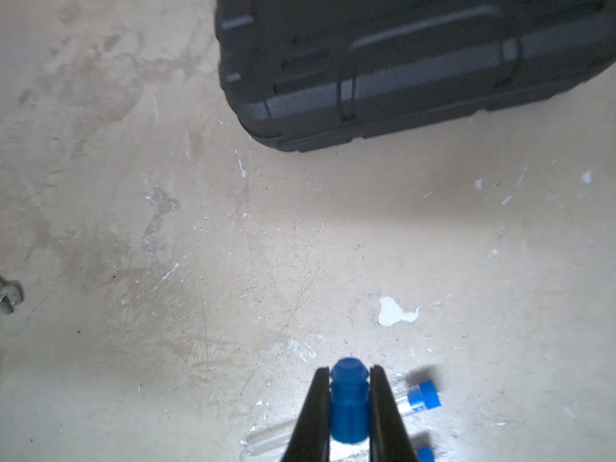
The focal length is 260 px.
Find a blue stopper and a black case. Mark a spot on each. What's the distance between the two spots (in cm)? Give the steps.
Blue stopper: pixel (350, 408), depth ≈ 8.2 cm
Black case: pixel (335, 71), depth ≈ 15.1 cm
Gap across the image ≈ 13.8 cm
Depth gap = 15.1 - 8.2 = 6.9 cm
Total distance = √(gap across the image² + depth gap²) = √(13.8² + 6.9²) = 15.4 cm
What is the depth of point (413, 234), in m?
0.20
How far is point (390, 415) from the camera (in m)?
0.07
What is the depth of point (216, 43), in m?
0.24
